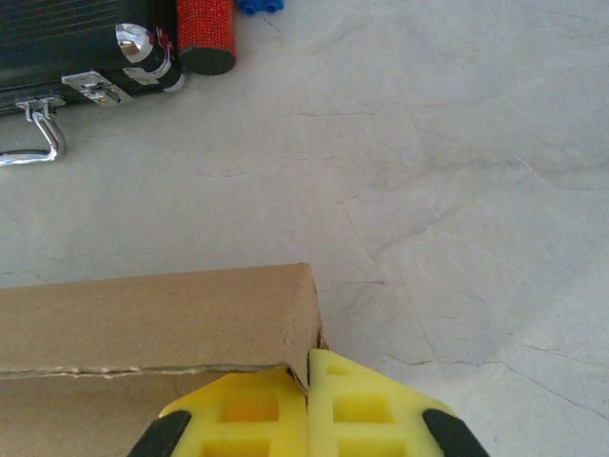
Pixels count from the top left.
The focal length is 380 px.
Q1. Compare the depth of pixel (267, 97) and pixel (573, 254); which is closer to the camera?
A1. pixel (573, 254)

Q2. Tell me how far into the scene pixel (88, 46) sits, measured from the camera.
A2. 21.7 cm

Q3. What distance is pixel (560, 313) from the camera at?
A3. 21.8 cm

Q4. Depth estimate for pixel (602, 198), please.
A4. 21.9 cm

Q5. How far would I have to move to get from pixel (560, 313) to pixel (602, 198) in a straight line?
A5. 7.3 cm

